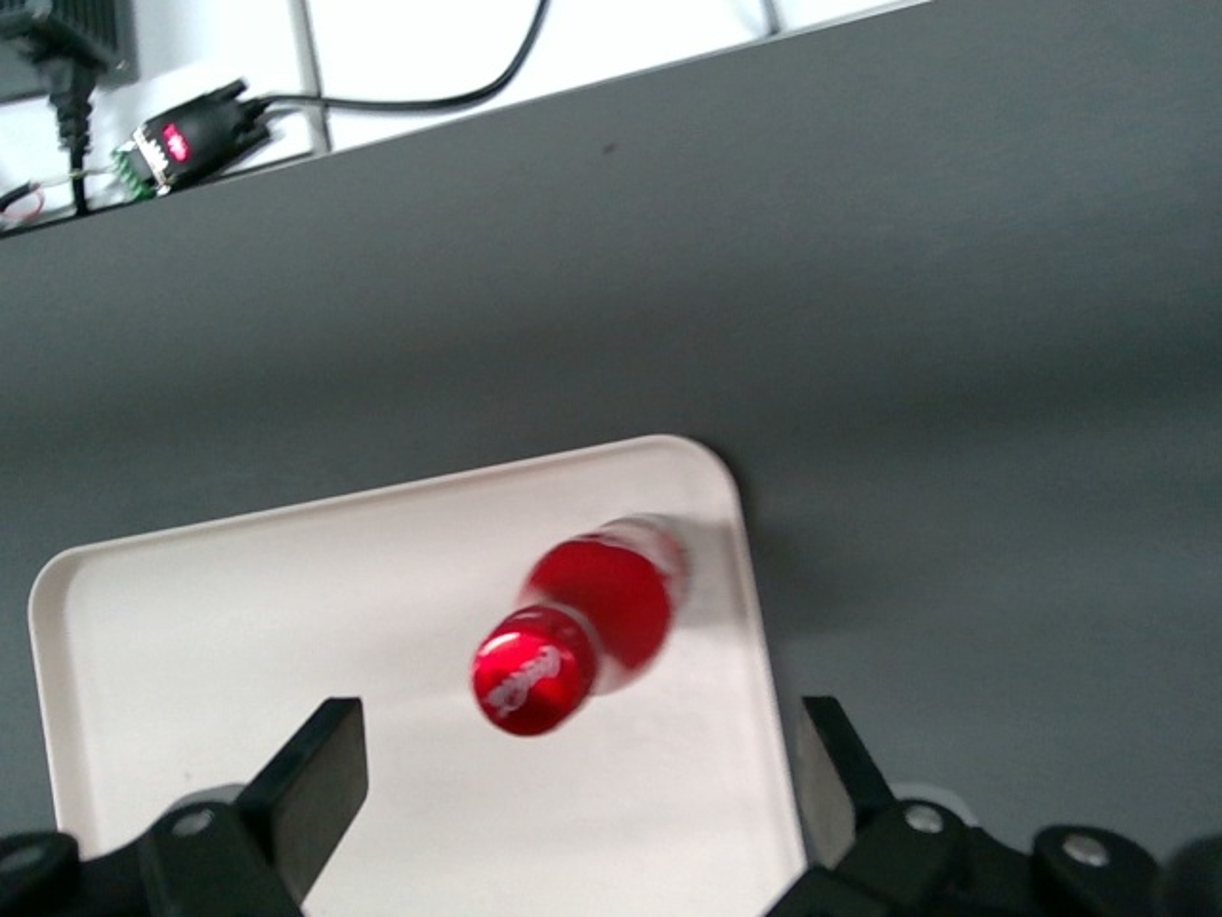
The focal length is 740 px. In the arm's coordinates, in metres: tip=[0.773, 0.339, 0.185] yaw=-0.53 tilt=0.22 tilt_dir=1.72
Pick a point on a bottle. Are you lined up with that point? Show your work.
Bottle: pixel (600, 600)
Going straight down, the gripper lands at: (626, 637)
Offset right in the picture ≈ -0.008 m
Offset up in the picture ≈ 0.012 m
Picture right, in the arm's axes = (cos(yaw), sin(yaw)) = (cos(-0.53), sin(-0.53)) = (0.863, -0.506)
Picture up, in the arm's axes = (-sin(yaw), cos(yaw)) = (0.506, 0.863)
Move = offset right × picture right + offset up × picture up = -0.008 × (0.863, -0.506) + 0.012 × (0.506, 0.863) = (-0.001, 0.014) m
Target = tip + move = (0.773, 0.339) + (-0.001, 0.014) = (0.772, 0.353) m
Length of the move = √((-0.001)² + 0.014²) = 0.014 m
Lined up (within 0.02 m)? 0.014 < 0.02, so yes
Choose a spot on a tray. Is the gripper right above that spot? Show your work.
Tray: pixel (188, 644)
Going straight down, the gripper lands at: (626, 637)
Offset right in the picture ≈ -0.249 m
Offset up in the picture ≈ -0.029 m
Picture right, in the arm's axes = (cos(yaw), sin(yaw)) = (cos(-0.53), sin(-0.53)) = (0.863, -0.506)
Picture up, in the arm's axes = (-sin(yaw), cos(yaw)) = (0.506, 0.863)
Move = offset right × picture right + offset up × picture up = -0.249 × (0.863, -0.506) + (-0.029) × (0.506, 0.863) = (-0.230, 0.101) m
Target = tip + move = (0.773, 0.339) + (-0.230, 0.101) = (0.543, 0.440) m
Length of the move = √((-0.230)² + 0.101²) = 0.251 m
Lined up (within 0.02 m)? 0.251 ≥ 0.02, so no
